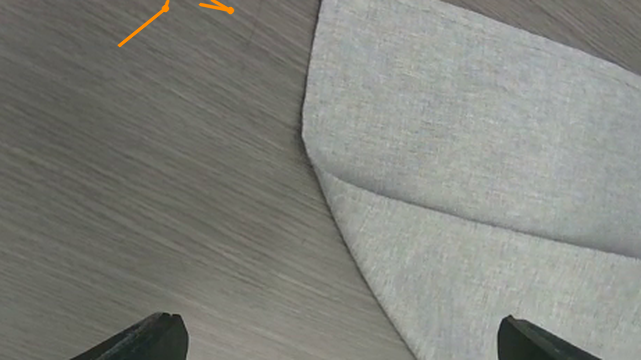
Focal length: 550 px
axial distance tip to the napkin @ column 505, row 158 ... 22cm
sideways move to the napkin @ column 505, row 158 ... right 11cm
